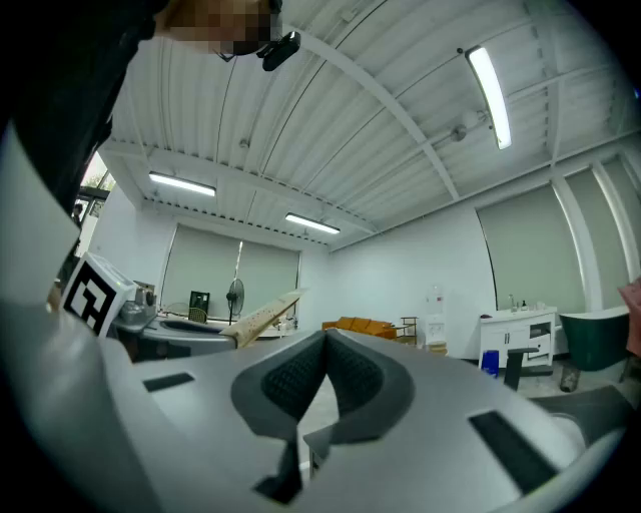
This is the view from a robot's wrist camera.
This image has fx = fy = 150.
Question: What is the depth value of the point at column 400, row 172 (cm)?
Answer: 200.7 centimetres, roughly.

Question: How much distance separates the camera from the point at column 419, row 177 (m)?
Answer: It's roughly 2.042 metres from the lens.

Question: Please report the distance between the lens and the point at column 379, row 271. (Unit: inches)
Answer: About 138.4 inches.

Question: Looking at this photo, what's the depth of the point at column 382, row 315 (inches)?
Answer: Its depth is about 125.3 inches.

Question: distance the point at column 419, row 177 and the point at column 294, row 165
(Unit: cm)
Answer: It comes to 195.9 centimetres.

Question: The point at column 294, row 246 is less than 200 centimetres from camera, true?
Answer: no

